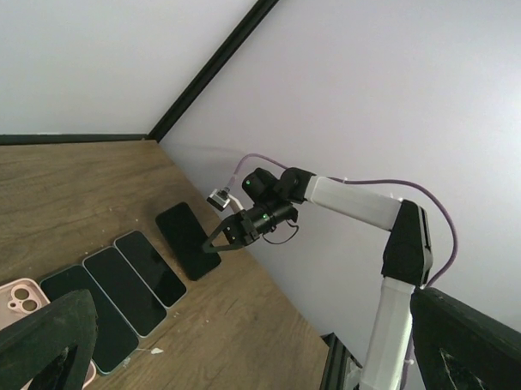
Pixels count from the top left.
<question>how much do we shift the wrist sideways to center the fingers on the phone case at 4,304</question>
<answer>28.5 centimetres left</answer>
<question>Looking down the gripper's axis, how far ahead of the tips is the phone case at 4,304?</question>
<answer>Approximately 22.0 centimetres</answer>
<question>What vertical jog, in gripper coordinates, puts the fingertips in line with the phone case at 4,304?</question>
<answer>21.4 centimetres down</answer>
